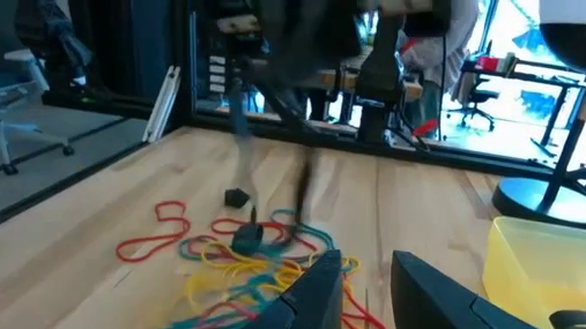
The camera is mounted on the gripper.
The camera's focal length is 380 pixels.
> How far ahead of the fingertips, along the gripper's axis, is the translucent yellow bin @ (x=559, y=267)? In cm, please. Format: JSON
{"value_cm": 25.4}
> If the gripper were to line up with the translucent yellow bin, would it shift left or right? Format: JSON
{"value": "right"}
